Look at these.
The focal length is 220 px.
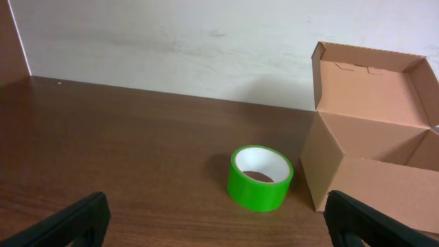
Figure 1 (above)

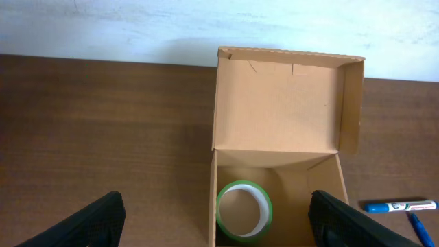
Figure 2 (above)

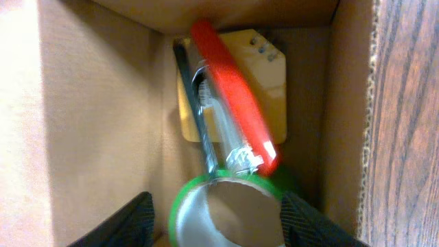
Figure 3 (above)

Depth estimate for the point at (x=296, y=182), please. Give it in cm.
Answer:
15.7
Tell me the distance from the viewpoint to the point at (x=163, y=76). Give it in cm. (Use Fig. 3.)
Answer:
18.4
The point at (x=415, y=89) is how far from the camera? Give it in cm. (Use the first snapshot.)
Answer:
41.5
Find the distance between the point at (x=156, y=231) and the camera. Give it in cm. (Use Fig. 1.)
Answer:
26.6
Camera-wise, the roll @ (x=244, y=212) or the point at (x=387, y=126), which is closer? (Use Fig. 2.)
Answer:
roll @ (x=244, y=212)
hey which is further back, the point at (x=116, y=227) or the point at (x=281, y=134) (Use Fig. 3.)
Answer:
point at (x=281, y=134)
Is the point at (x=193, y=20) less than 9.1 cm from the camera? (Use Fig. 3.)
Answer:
no
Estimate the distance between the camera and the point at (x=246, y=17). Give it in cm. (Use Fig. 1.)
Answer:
52.6
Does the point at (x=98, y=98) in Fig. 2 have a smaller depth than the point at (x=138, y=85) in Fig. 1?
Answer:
yes
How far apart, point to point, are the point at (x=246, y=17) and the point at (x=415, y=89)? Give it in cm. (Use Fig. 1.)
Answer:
37.6
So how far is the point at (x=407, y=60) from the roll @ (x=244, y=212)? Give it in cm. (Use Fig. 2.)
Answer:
49.1
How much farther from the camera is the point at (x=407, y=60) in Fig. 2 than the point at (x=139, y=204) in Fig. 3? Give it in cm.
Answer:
41.3
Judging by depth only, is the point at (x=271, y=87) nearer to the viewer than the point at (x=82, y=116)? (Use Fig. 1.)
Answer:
no
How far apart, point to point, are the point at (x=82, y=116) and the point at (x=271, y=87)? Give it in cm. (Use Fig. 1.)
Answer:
46.3
